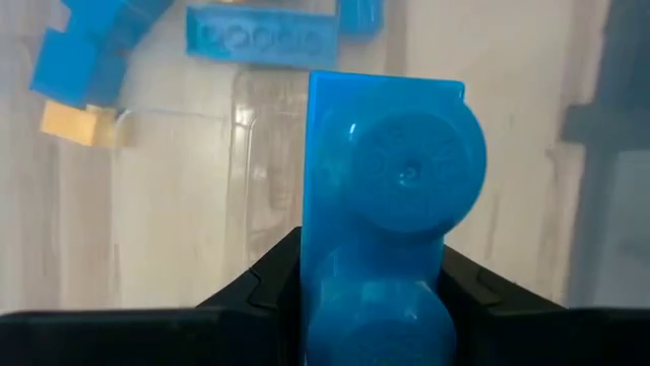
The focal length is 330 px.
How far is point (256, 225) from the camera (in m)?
0.232
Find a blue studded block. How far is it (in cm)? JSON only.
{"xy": [390, 193], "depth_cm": 5.8}
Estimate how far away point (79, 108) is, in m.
0.200
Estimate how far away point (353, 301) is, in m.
0.060
